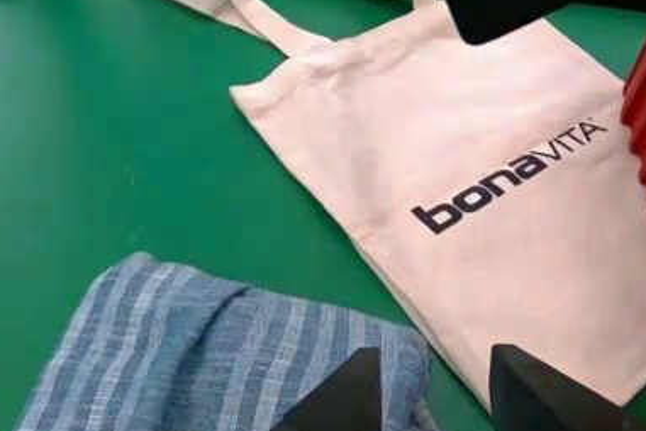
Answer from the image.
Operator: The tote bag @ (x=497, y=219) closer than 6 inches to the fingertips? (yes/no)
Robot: no
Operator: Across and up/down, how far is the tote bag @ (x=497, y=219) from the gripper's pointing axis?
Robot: 2.8 inches right and 1.3 inches down
